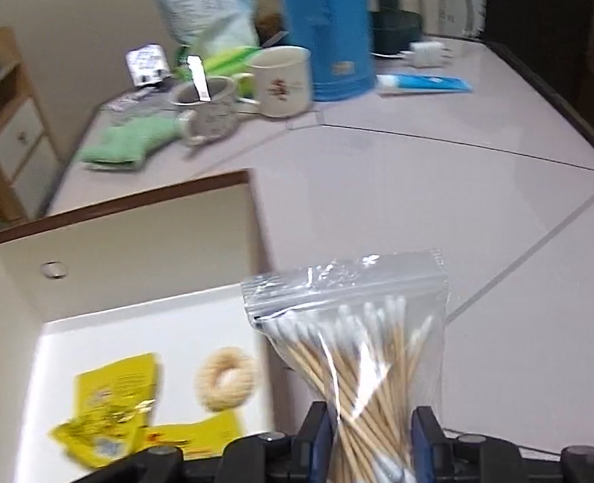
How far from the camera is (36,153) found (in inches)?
51.42

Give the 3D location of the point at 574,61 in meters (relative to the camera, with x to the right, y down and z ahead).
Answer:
(0.644, -0.455, 1.020)

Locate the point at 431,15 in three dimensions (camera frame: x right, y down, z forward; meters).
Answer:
(0.348, -0.638, 1.260)

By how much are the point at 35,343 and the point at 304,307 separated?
1.225ft

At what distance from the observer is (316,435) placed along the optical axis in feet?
0.357

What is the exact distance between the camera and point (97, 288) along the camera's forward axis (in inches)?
17.17

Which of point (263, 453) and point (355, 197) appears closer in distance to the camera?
point (263, 453)

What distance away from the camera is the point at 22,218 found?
1202 mm

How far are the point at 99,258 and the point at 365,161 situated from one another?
322 mm

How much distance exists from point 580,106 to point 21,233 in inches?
98.63

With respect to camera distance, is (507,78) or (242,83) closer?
(242,83)

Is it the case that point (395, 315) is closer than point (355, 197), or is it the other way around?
point (395, 315)

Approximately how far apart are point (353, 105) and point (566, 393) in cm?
49.9

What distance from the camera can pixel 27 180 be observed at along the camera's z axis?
4.091 ft

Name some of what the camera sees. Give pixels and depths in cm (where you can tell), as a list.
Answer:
- beige ring [227,378]
- brown open box [128,264]: 42.2 cm

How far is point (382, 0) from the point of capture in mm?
784

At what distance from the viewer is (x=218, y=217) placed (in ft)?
1.327

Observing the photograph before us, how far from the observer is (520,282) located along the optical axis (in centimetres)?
41.2
